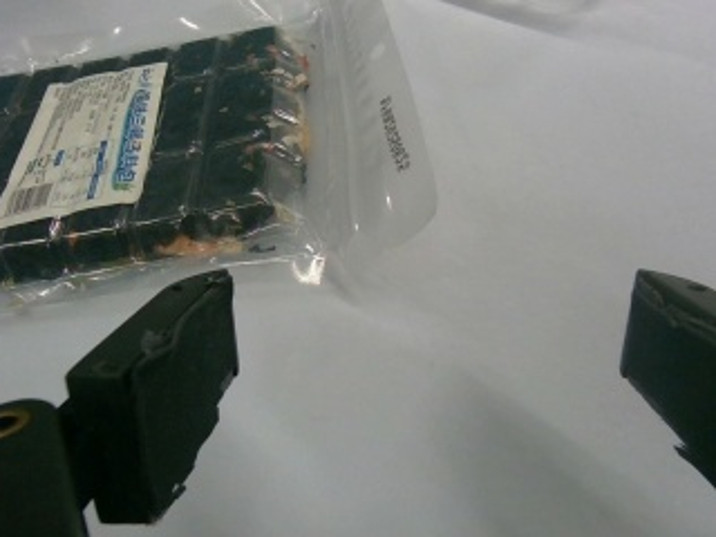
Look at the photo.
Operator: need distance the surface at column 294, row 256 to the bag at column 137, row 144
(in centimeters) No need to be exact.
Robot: ~9 cm
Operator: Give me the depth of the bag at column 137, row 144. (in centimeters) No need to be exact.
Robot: ~21 cm
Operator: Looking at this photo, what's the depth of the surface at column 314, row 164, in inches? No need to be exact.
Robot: ~8 in
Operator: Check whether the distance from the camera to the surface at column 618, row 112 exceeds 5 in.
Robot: Yes
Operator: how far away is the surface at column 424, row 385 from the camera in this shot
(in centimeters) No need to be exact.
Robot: ~15 cm
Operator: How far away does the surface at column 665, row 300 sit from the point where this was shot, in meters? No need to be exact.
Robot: ~0.08 m
